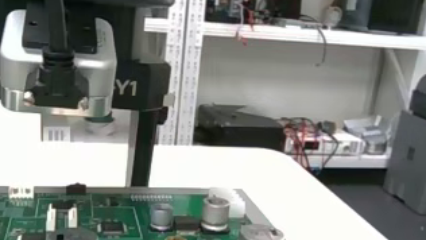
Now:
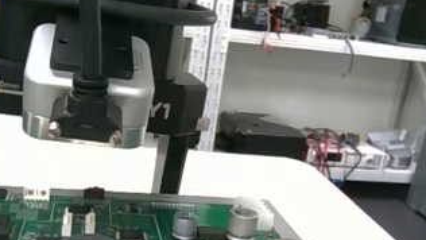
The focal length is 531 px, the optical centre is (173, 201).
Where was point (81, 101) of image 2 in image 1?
moved
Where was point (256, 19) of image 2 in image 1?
[230, 12]
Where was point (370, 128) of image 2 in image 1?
[345, 116]
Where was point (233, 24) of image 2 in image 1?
[207, 18]
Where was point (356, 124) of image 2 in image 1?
[332, 112]
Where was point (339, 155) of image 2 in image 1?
[316, 143]
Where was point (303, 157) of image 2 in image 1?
[281, 146]
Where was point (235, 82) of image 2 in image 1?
[211, 76]
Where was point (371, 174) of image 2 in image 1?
[348, 161]
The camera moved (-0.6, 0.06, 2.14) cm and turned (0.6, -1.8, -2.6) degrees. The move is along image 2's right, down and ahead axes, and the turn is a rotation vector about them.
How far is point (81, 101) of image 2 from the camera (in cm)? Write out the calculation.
In image 1: it moved, so can't triangulate
Estimated depth ≈ 15.3 cm
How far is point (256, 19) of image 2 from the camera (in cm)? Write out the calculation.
In image 1: (230, 12)
Lens distortion: small
Corrected for the turn = (230, 12) rotated by (-0.6, 1.8, 2.6) degrees = (255, 21)
Disparity in y = 21 - 19 = 2 px, too small to triangulate
Estimated depth ≈ 251.1 cm
